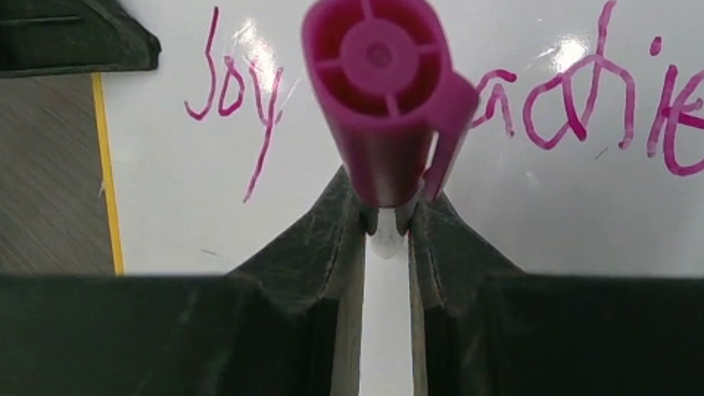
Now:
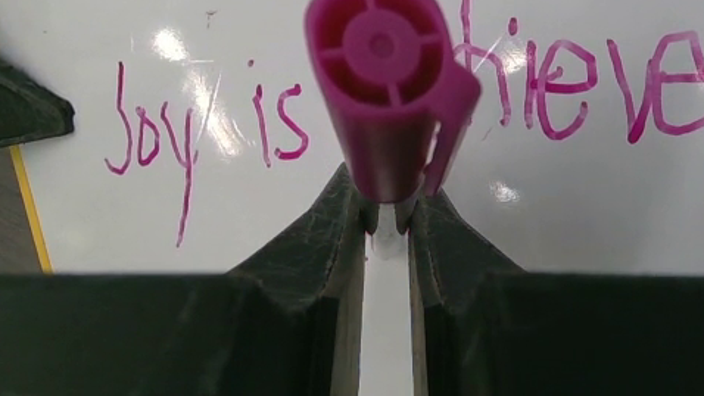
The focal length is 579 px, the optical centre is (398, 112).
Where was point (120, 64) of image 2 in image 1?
[215, 8]
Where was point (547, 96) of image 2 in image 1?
[678, 127]
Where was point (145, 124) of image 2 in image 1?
[231, 74]
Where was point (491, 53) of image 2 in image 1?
[624, 70]
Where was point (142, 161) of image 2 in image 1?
[222, 110]
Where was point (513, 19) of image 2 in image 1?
[658, 39]
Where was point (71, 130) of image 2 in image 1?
[155, 67]
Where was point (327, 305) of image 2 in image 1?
on the gripper
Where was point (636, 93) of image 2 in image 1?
out of view
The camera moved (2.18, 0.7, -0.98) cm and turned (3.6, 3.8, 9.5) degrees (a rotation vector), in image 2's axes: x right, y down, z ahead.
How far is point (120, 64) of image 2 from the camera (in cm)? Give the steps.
Same point in image 1: (215, 8)
Lens distortion: small
With the camera's turn undone = (215, 8) rotated by (-3.6, -3.8, -9.5) degrees = (162, 78)
Parallax in x = 162 - 120 = 42 px
Pixels from centre = 162 - 398 = -236 px
Depth = (focal length × move right - pixels from centre × move ahead) / parallax = (579 × 2.18 - (-236) × (-0.98)) / 42 = (1262.22 - 231.28) / 42 = 1030.94 / 42 = 24.5 cm
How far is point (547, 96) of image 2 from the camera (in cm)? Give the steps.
Same point in image 1: (678, 127)
Lens distortion: small
With the camera's turn undone = (678, 127) rotated by (-3.6, -3.8, -9.5) degrees = (634, 120)
Parallax in x = 634 - 547 = 87 px
Pixels from centre = 634 - 398 = 236 px
Depth = (focal length × move right - pixels from centre × move ahead) / parallax = (579 × 2.18 - 236 × (-0.98)) / 87 = (1262.22 - (-231.28)) / 87 = 1493.5 / 87 = 17.2 cm
